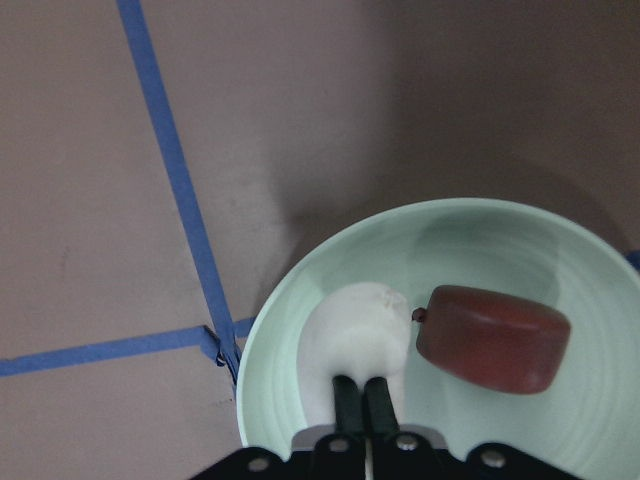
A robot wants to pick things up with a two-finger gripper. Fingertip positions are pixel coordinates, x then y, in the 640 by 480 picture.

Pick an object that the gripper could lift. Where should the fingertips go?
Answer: [[460, 392], [504, 241]]

